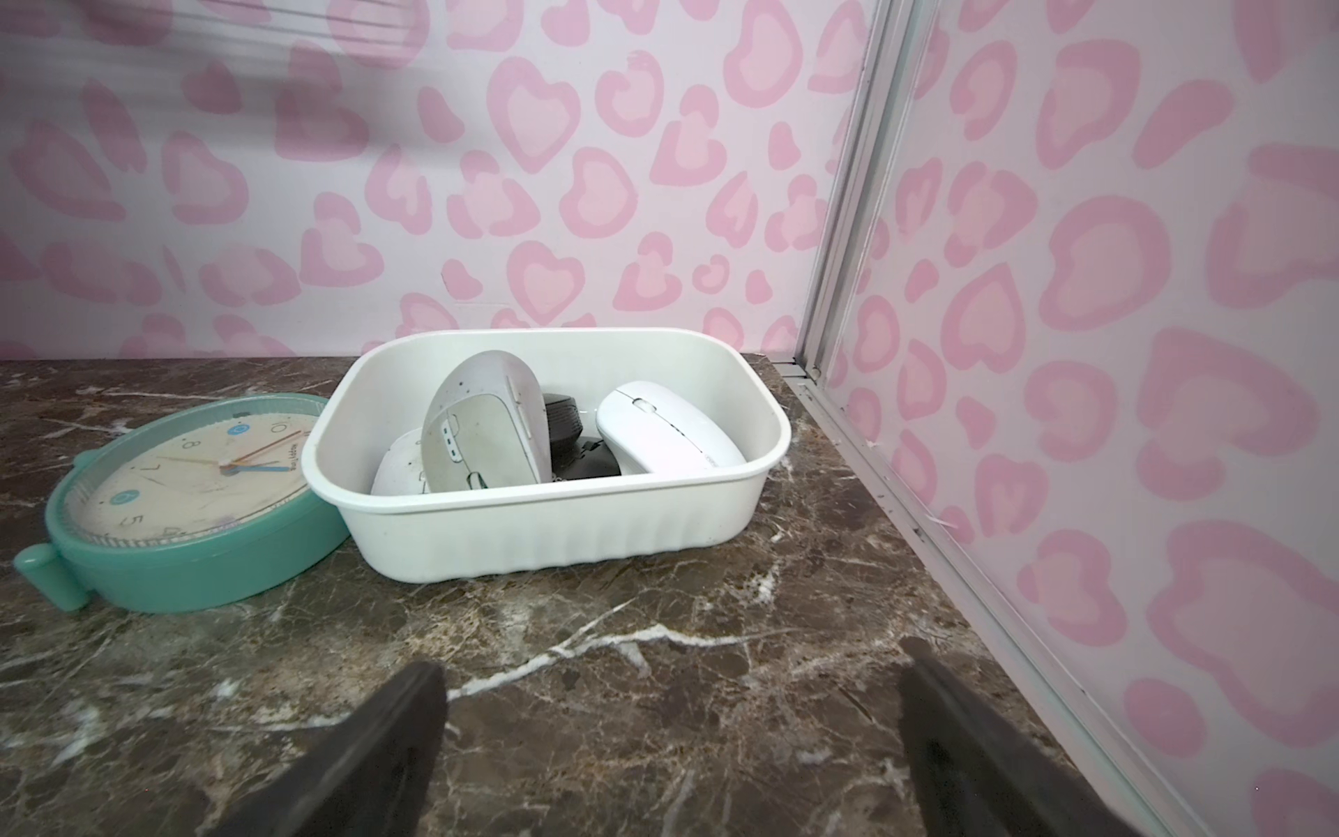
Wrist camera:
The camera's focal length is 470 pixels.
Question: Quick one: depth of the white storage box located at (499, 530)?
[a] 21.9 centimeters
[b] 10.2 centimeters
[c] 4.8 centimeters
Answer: a

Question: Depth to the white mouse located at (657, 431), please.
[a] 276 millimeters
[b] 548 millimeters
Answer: a

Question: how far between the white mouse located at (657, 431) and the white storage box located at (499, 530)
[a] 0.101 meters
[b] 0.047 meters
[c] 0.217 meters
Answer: a

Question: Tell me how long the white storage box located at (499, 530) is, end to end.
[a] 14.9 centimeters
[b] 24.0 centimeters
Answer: b

